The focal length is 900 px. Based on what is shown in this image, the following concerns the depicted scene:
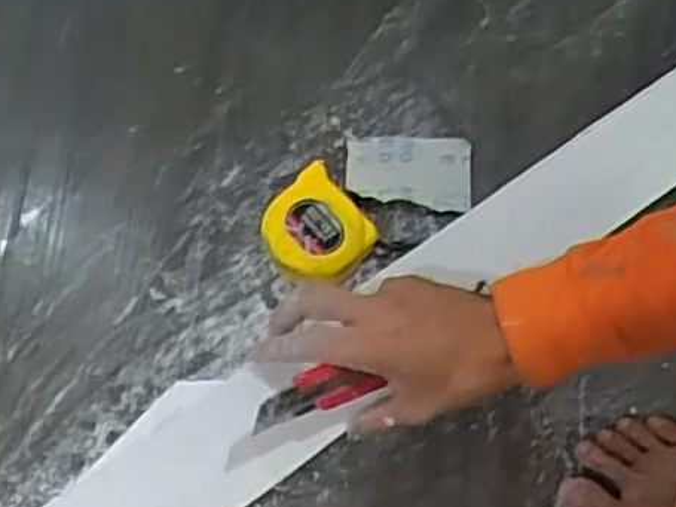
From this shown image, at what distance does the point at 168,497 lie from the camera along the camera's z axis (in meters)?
0.55

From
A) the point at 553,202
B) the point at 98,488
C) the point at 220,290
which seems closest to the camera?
the point at 98,488

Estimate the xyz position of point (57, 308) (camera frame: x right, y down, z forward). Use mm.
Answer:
(-228, 45, 744)

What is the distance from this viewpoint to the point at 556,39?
2.637 feet

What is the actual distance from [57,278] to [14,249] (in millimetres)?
57

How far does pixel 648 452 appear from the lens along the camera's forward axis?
2.100ft

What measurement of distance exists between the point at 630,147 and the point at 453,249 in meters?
0.15

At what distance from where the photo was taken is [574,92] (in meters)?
0.79

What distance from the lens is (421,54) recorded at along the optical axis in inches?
30.66

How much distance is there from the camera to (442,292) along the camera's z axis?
54.8cm

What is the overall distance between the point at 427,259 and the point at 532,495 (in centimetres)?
19.8

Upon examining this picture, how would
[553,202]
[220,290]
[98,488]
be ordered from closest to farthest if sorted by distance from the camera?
[98,488] → [553,202] → [220,290]

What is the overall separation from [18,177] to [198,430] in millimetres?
337

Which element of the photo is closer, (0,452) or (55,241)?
(0,452)

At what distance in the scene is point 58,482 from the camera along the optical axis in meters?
0.68

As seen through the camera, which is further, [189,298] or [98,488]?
[189,298]

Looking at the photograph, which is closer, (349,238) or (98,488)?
(98,488)

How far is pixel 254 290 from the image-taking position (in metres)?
0.72

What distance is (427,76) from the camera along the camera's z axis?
0.78 metres

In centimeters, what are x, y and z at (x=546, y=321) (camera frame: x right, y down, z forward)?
(11.8, 3.9, 50.7)

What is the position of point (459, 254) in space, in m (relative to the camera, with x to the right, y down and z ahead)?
(0.085, 0.001, 0.627)

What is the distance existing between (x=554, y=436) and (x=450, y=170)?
0.23 meters

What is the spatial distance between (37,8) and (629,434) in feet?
2.63
